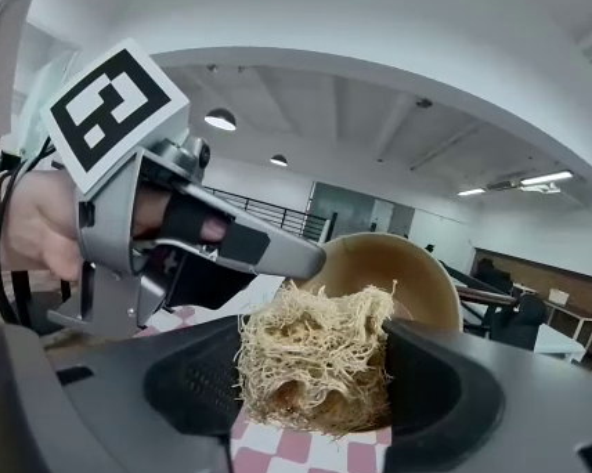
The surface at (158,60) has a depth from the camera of 1.34 m.
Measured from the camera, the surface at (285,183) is 6.72 m away.
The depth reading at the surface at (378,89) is 2.94 m.
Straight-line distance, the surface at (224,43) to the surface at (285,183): 5.63 m.
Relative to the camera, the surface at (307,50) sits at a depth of 1.00 m.
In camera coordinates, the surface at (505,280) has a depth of 2.68 m.
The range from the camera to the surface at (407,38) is 0.85 m.
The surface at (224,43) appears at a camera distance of 1.11 m.
